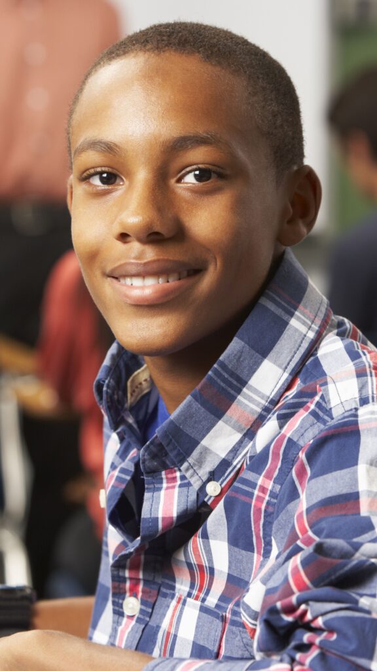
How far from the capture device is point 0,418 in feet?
16.4

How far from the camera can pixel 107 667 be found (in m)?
1.37

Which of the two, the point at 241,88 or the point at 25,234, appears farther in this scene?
the point at 25,234

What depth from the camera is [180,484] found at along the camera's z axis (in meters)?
1.58

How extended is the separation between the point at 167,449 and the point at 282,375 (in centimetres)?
12

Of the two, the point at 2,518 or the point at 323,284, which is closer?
the point at 2,518

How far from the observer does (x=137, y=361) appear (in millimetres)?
1926

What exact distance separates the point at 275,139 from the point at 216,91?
12 cm

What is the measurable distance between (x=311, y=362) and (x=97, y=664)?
1.11ft

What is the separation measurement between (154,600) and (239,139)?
0.42 metres

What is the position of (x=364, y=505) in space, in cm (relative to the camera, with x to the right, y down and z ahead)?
(12, 12, 127)

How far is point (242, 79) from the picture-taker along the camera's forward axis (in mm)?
1566

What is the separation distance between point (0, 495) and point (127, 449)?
3372 mm

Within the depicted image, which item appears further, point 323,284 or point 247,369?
point 323,284

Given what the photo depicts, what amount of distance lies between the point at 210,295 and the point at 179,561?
0.24 m

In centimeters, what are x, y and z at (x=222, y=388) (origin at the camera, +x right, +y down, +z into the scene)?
(3, 5, 159)

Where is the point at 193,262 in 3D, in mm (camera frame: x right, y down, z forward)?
(4, -62, 1523)

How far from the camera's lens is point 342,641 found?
46.5 inches

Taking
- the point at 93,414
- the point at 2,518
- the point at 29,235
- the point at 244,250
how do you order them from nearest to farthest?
1. the point at 244,250
2. the point at 93,414
3. the point at 2,518
4. the point at 29,235

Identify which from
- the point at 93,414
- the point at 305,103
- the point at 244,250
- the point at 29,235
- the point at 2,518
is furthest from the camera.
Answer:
the point at 305,103

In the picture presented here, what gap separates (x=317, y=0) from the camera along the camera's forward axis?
781 centimetres

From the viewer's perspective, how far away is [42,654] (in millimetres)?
1399

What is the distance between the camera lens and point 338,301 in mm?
4520
